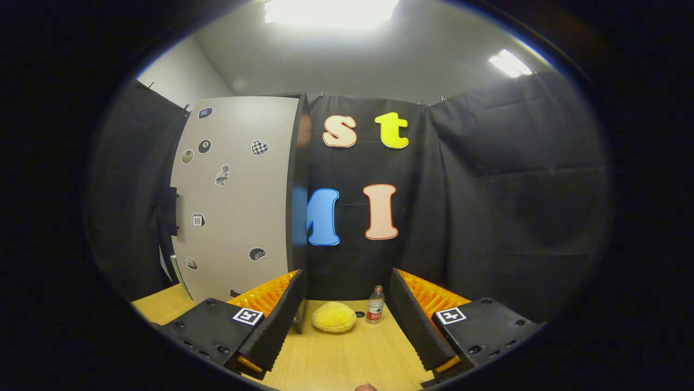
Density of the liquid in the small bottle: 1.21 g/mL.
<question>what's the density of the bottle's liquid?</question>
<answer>The liquid's density is 1.21 g/mL.</answer>
<question>Has the spot at pixel (333,316) got more than 30 centimetres of space between it and the camera? (Y/N)</question>
<answer>Y</answer>
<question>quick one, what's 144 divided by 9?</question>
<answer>16</answer>
<question>Could you estimate how far the surface at (344,239) is from the camera in cm?</question>
<answer>98.6 centimetres</answer>
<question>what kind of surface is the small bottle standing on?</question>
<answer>Light wood surface</answer>
<question>Which is at a greater distance from the camera, the surface at (358,239) or the tall white shoe cabinet at pixel (239,200)?</question>
<answer>The surface at (358,239)</answer>
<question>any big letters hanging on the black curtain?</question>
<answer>Yes, several coloured ones</answer>
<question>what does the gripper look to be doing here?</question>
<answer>It seems to be lining up to pick up something in front of it, though nothing is clearly held yet.</answer>
